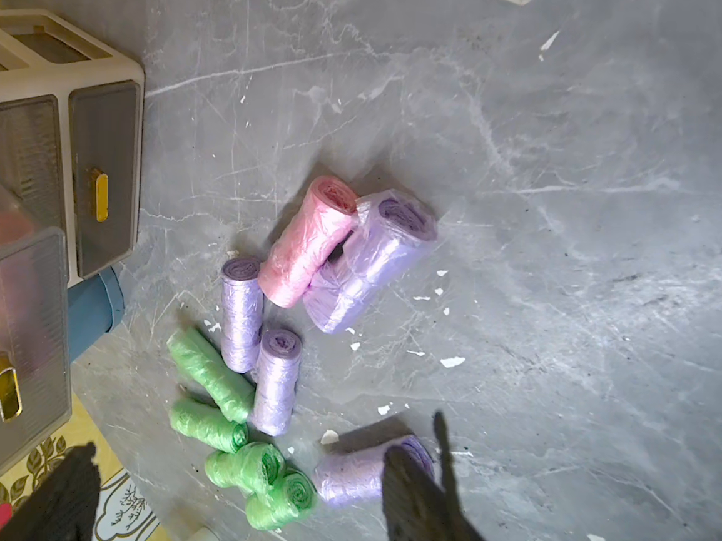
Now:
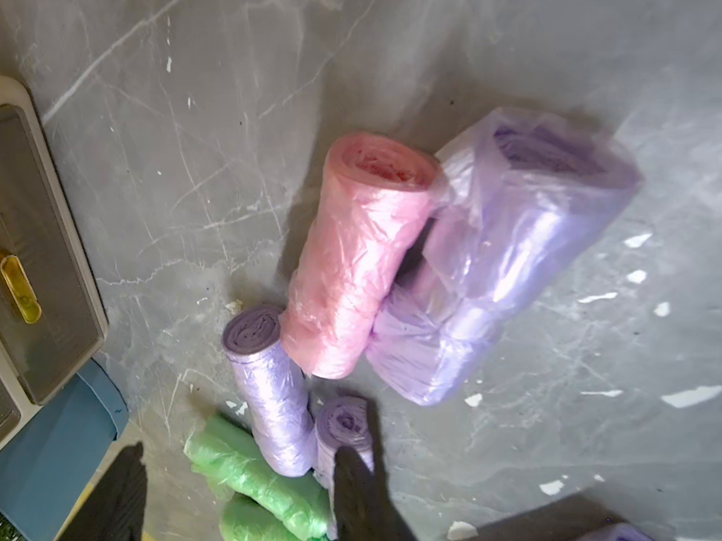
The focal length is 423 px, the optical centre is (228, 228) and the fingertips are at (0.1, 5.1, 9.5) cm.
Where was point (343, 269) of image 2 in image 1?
[302, 242]
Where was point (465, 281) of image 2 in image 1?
[355, 263]
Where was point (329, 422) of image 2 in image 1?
[270, 339]
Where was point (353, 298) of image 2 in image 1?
[304, 260]
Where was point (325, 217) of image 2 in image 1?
[301, 213]
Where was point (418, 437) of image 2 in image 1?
[320, 366]
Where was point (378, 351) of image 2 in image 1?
[309, 296]
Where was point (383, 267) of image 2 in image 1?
[323, 247]
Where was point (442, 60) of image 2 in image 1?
[378, 157]
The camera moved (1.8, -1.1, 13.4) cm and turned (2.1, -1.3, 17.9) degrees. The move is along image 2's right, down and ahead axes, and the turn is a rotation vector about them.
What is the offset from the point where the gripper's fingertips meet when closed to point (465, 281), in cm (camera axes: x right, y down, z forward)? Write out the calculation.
Match in image 1: (355, 263)
Lens distortion: small
Without the rotation = (355, 263) rotated by (-2.1, 1.3, -17.9) degrees = (373, 236)
Parallax in x = 373 - 465 = -92 px
Pixels from centre = 373 - 228 = 145 px
Depth = (focal length · move right - pixels from centre · move ahead) / parallax = (423 · 1.8 - 145 · 13.4) / (-92) = (761.4 - 1943) / (-92) = -1181.6 / (-92) = 12.8 cm
Right of the camera = (x - centre x) · depth / focal length = (465 - 228) · 12.8 / 423 = 7.2 cm
Down from the camera = (y - centre y) · depth / focal length = (281 - 228) · 12.8 / 423 = 1.6 cm
Offset = (right, down, depth) - fingertips = (7.2, 1.6, 12.8) - (0.1, 5.1, 9.5) = (7.1, -3.5, 3.3) cm
Would the fingertips close on that exact spot? no
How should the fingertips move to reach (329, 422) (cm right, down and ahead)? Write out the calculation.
Match in image 1: (270, 339)
Lens distortion: small
Without the rotation = (270, 339) rotated by (-2.1, 1.3, -17.9) degrees = (315, 336)
Parallax in y = 336 - 422 = -86 px
Pixels from centre = 336 - 228 = 108 px
Depth = (focal length · move down - pixels from centre · move ahead) / parallax = (423 · (-1.1) - 108 · 13.4) / (-86) = (-465.3 - 1447.2) / (-86) = -1912.5 / (-86) = 22.2 cm
Right of the camera ≈ 5.3 cm
Down from the camera ≈ 9.5 cm
Offset = (right, down, depth) - fingertips = (5.3, 9.5, 22.2) - (0.1, 5.1, 9.5) = (5.2, 4.4, 12.7) cm
Would the fingertips close on that exact spot? no
